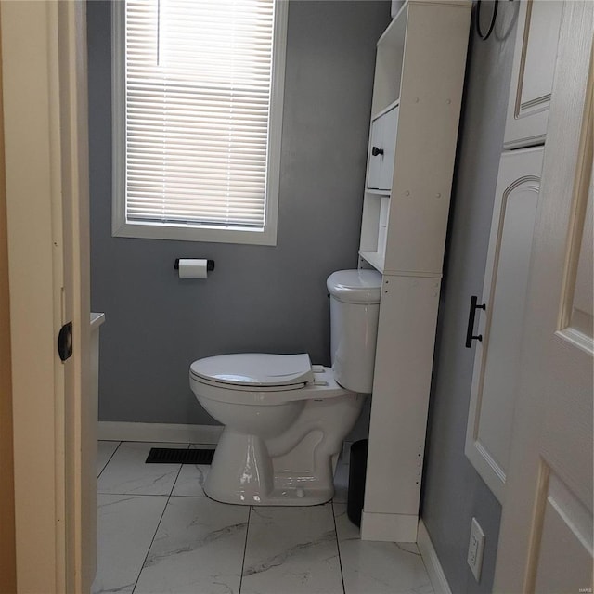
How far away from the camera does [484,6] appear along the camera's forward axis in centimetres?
178

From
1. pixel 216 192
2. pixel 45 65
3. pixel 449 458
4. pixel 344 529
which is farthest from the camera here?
pixel 216 192

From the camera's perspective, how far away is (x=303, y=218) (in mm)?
2680

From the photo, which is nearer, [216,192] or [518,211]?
[518,211]

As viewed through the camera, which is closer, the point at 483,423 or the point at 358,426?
the point at 483,423

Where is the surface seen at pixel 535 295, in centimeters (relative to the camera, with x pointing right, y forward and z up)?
(38, 93, 0)

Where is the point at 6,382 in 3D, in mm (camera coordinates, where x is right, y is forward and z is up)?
(-468, 951, -138)

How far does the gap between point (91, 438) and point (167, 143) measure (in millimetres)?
1651

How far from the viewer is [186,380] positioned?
9.22ft

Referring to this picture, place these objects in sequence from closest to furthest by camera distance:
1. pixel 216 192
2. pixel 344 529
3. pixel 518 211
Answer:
pixel 518 211 < pixel 344 529 < pixel 216 192

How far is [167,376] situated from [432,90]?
1.74 metres

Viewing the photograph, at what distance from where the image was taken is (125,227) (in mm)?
2668

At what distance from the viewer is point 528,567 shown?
0.90m

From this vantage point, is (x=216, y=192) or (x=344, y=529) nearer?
(x=344, y=529)

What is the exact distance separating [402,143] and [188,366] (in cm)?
148

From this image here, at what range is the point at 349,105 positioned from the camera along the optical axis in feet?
8.50

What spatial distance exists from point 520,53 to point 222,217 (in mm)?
1559

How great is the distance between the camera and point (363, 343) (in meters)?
2.14

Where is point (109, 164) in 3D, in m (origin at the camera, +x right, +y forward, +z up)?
(-0.83, 2.63, 0.59)

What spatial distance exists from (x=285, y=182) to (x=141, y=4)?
3.17 feet

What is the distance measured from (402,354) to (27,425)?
53.0 inches

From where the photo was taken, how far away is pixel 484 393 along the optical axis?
155 centimetres

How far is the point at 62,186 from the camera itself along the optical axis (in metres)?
0.93
